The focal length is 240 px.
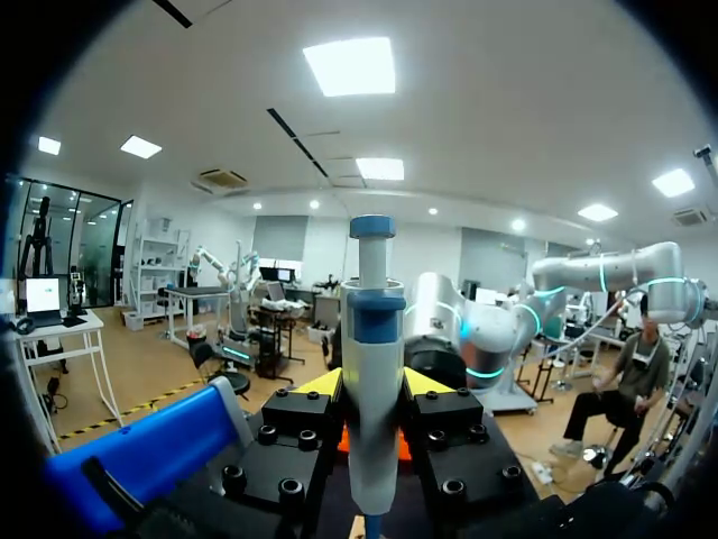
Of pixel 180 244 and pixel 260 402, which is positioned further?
pixel 180 244

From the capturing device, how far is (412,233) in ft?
17.48

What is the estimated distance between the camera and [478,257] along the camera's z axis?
5170mm

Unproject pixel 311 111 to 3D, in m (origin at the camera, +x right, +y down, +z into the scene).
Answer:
(-0.552, -1.579, 1.761)

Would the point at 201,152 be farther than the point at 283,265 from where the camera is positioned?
No

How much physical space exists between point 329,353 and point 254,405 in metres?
0.85

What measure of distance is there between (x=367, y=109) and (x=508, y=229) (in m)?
4.40

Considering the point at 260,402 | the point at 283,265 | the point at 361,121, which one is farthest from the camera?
the point at 283,265

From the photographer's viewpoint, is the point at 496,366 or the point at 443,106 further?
the point at 443,106

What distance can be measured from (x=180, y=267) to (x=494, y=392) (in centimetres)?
540.5

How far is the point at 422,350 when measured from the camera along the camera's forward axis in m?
0.27

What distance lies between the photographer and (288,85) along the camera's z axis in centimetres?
135.8

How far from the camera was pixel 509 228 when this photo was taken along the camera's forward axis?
4597 millimetres

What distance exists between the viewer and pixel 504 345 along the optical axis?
340mm

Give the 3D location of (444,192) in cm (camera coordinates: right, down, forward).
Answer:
(120.2, -143.6, 354.8)

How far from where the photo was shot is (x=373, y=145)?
2395 millimetres

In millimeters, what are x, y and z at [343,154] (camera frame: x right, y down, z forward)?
(-333, -1576, 2655)

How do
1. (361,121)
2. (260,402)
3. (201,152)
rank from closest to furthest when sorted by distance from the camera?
1. (260,402)
2. (361,121)
3. (201,152)

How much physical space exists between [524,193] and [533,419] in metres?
3.05

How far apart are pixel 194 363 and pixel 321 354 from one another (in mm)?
2215

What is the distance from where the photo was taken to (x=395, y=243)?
5.38 m

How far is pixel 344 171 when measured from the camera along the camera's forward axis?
3.17 m

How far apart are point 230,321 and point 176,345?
1010 millimetres
